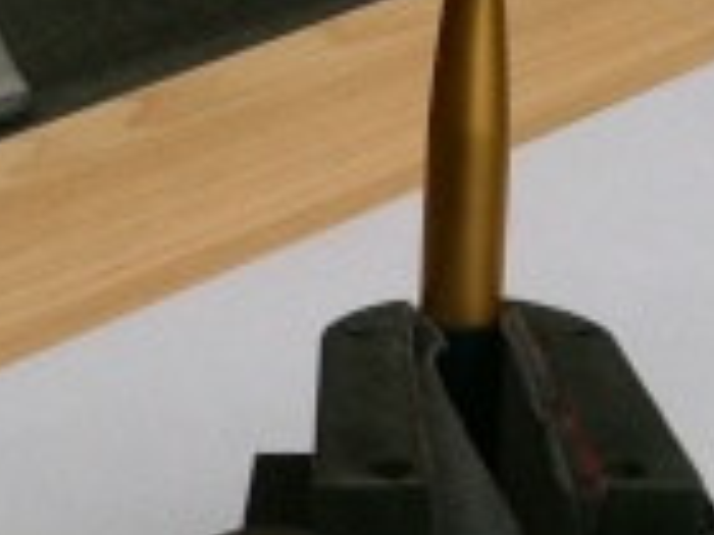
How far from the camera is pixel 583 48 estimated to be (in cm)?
37.6

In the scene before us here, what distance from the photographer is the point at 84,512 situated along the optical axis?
238mm

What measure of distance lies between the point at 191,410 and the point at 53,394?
0.111 feet

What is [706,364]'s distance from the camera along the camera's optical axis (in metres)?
0.267

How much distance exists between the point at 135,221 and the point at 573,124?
0.130 m

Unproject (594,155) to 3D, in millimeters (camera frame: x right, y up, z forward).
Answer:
(66, 31, 314)

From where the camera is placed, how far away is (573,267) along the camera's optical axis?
28.6 centimetres

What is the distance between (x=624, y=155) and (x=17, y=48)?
4.038 feet

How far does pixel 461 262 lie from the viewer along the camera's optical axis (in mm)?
115

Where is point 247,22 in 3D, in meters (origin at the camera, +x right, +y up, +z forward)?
(-0.141, 0.312, 1.443)

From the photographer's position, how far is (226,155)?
1.125ft

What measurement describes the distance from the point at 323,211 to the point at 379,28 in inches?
3.45

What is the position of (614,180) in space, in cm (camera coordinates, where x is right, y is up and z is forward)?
(7.1, 2.3, 30.7)

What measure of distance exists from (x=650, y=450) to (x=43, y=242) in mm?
264

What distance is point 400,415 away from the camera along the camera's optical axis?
0.087m

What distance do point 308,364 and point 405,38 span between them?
15.4cm

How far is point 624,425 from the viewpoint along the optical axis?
0.284ft

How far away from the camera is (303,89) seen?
363 mm
